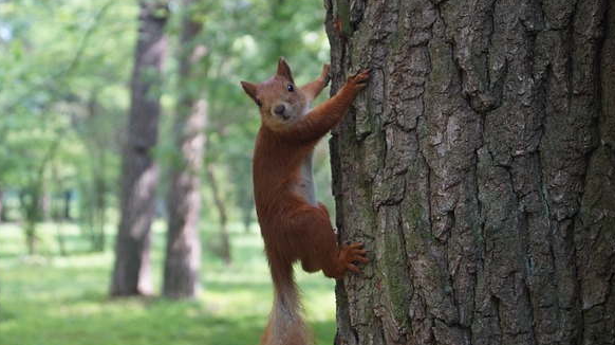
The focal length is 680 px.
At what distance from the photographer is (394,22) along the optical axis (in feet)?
6.04

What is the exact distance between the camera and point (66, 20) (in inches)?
393

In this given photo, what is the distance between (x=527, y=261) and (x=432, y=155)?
352 millimetres

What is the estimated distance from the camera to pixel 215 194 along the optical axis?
15.1 metres

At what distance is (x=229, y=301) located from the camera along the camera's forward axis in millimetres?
11751

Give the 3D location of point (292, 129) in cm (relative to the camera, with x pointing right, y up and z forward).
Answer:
(-6, 16, 255)

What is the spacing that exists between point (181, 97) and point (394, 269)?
27.7 feet

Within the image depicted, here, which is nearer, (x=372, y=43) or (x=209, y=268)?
(x=372, y=43)

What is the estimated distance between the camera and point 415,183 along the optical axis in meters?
1.79

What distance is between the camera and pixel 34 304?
11.3m

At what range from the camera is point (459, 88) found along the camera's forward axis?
68.2 inches

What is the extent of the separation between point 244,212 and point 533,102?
3120cm

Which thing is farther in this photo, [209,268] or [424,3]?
[209,268]

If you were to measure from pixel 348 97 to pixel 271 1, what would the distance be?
19.0ft

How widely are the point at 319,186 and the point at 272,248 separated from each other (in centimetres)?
1160

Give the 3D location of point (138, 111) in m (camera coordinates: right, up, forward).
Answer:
(-2.97, 1.07, 11.93)

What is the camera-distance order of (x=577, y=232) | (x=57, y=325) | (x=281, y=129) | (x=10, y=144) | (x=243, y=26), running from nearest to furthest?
(x=577, y=232)
(x=281, y=129)
(x=243, y=26)
(x=57, y=325)
(x=10, y=144)

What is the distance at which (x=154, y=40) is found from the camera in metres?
12.0

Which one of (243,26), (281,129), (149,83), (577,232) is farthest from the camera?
(149,83)

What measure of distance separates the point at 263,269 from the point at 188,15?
9983 millimetres

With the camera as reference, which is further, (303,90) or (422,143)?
(303,90)

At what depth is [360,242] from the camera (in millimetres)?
1980

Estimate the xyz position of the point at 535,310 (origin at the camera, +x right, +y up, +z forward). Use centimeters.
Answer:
(55, -34, 166)
